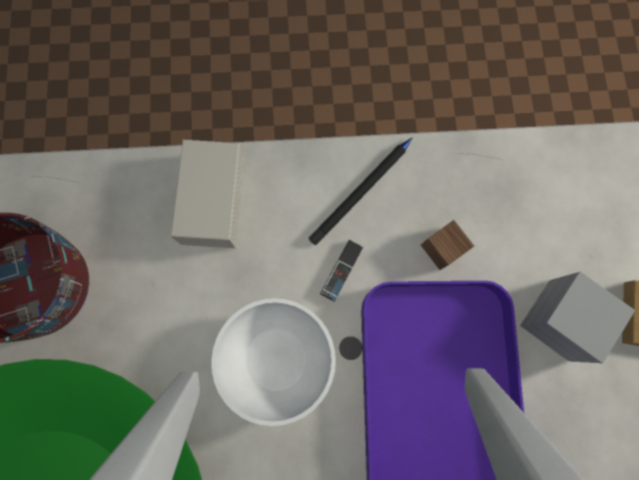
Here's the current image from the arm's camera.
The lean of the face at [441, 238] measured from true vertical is 90 degrees.
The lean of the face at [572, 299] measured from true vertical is 90 degrees.
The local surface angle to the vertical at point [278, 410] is 30 degrees.
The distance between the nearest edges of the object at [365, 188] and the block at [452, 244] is 6.2 centimeters.
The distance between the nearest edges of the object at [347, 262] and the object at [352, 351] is 2.9 centimeters.
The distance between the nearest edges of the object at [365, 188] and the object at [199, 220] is 5.9 centimeters.
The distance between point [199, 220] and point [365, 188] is 13.8 centimeters.
